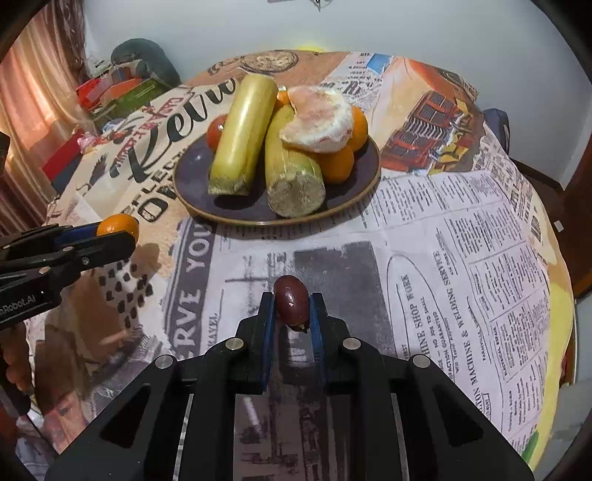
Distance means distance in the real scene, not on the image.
1. How far are the spot at [238, 59] and the spot at [303, 214] from each other? Tell me briefly.
The distance is about 20.1 in.
2. Determine whether the spot at [138, 353] is located at a distance greater than 2 in from the camera. Write 1 for yes and 0 for no.
1
3. how far away is the spot at [96, 198] from the camera in this shot
Tell me briefly.
I'd say 8.6 in.
